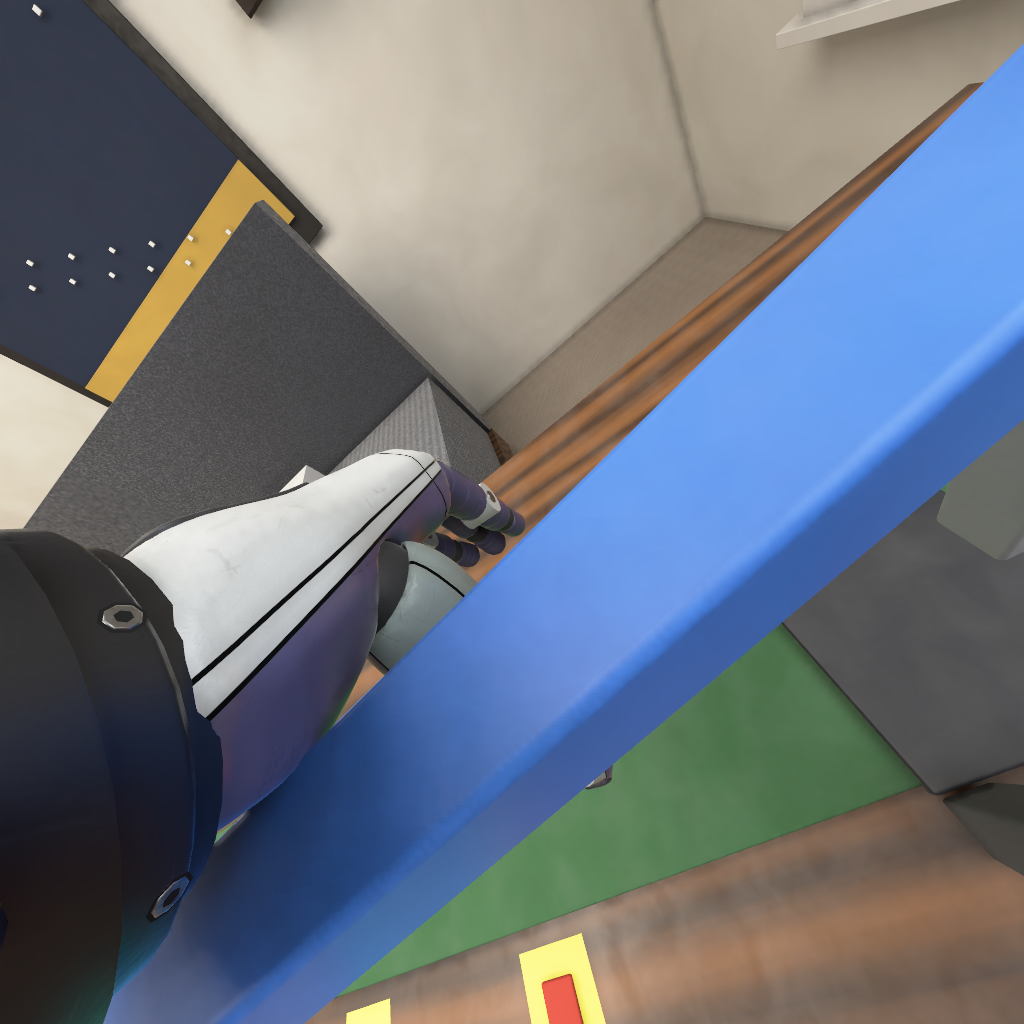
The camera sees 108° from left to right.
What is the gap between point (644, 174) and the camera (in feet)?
5.458

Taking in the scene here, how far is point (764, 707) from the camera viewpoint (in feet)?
0.827

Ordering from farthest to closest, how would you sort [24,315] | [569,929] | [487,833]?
[24,315], [569,929], [487,833]

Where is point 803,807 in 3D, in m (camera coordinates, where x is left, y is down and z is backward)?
(-0.173, 0.175, -0.221)

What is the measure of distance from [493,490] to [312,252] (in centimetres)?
124.1

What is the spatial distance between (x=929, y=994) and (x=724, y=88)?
84.17 inches

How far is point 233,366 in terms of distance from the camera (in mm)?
1336

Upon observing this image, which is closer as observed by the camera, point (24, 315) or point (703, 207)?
point (24, 315)

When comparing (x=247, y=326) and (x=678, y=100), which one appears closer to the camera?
(x=247, y=326)

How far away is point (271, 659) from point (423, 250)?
2.005 m

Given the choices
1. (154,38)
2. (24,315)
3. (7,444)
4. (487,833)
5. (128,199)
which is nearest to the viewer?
(487,833)

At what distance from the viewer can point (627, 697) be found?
3.9cm

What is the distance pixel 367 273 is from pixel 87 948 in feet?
6.675

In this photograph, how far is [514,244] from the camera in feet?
5.616

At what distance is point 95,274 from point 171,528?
2.179 meters

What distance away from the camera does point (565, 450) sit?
509 millimetres

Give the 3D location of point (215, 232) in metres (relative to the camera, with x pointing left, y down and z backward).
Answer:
(1.106, -1.043, -1.385)

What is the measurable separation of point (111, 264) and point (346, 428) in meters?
0.976

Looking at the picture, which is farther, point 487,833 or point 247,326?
point 247,326

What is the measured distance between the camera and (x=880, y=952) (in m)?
0.189

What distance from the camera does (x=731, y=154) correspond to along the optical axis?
1.470 m

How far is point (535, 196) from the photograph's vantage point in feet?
5.295

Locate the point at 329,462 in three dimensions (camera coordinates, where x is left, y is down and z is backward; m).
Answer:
(0.828, -0.225, -1.685)
